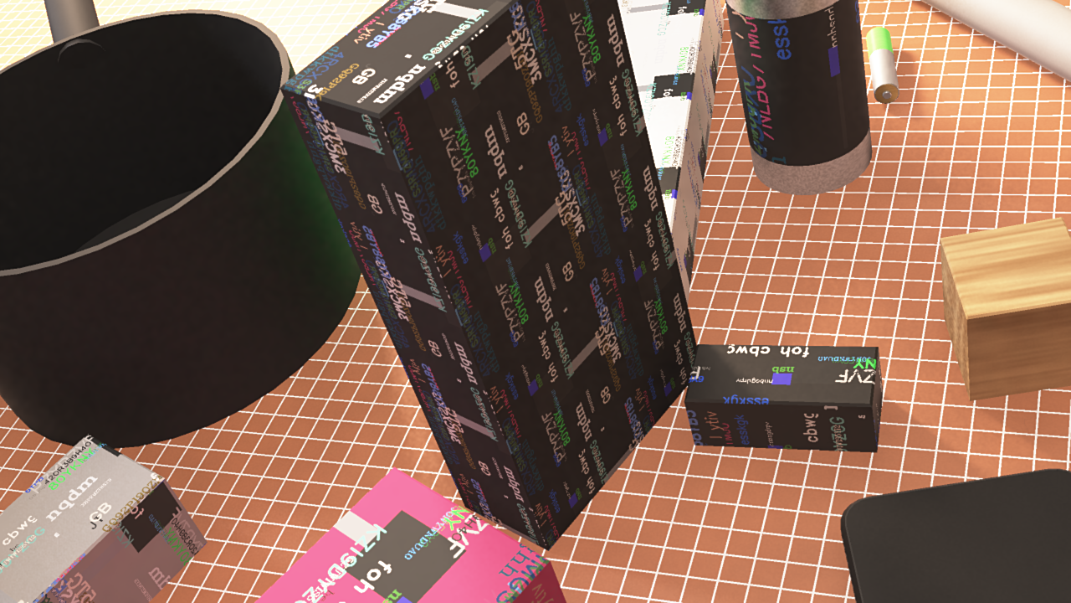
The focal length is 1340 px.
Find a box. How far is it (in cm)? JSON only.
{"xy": [786, 397], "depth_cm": 43.1}
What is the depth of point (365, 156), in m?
0.341
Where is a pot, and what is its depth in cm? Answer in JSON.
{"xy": [182, 275], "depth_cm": 48.1}
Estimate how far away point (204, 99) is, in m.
0.608
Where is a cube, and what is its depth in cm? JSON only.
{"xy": [1010, 307], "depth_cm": 41.5}
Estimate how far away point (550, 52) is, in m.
0.365
